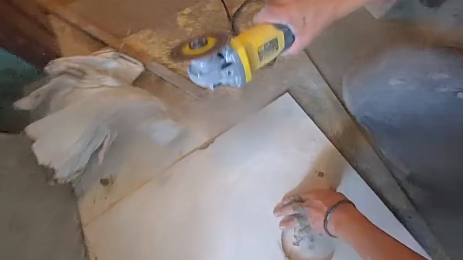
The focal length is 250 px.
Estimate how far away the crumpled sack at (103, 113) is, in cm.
60.6
